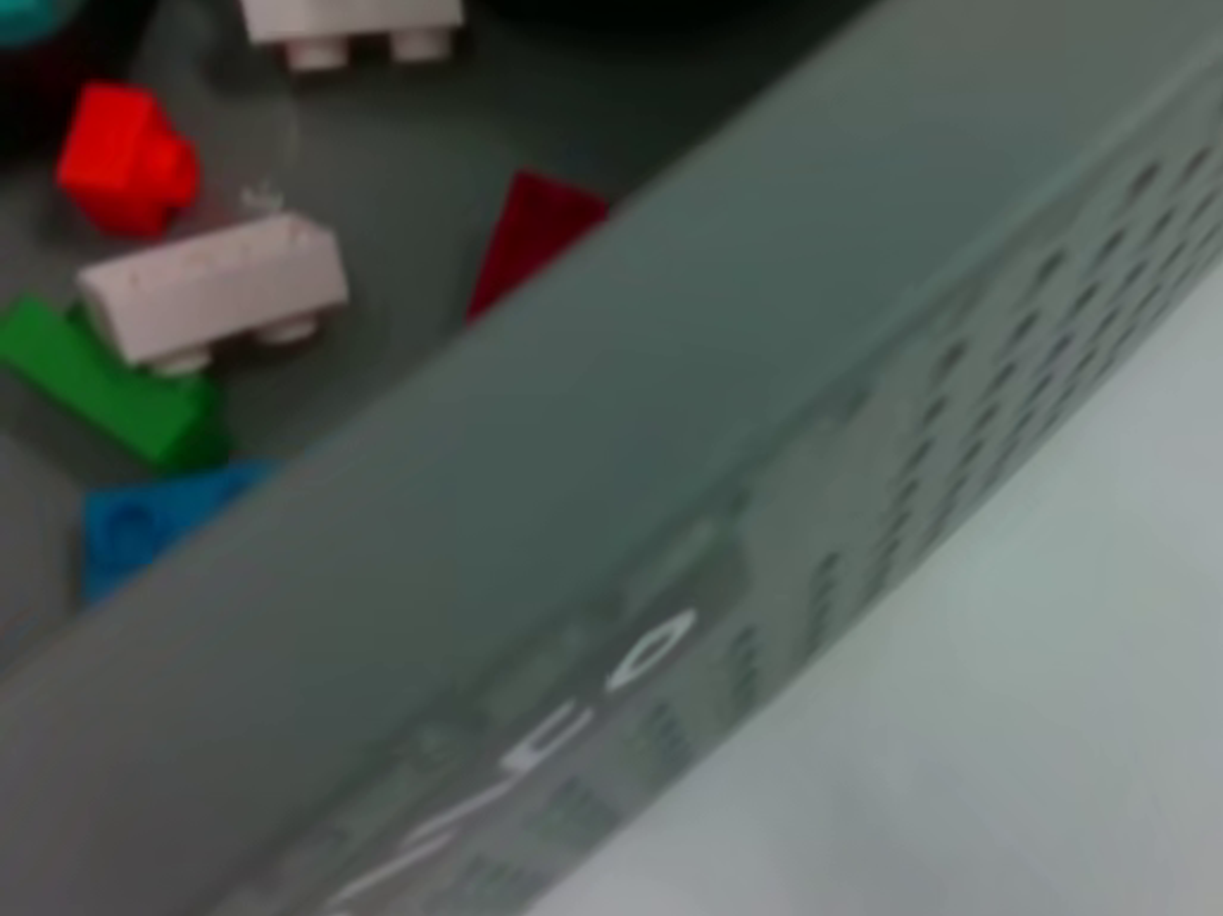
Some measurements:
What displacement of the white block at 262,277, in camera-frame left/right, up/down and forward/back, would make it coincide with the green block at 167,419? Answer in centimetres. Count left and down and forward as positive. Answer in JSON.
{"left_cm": 1.2, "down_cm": 2.0, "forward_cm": -0.3}
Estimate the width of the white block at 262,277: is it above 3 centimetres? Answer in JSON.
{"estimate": false}
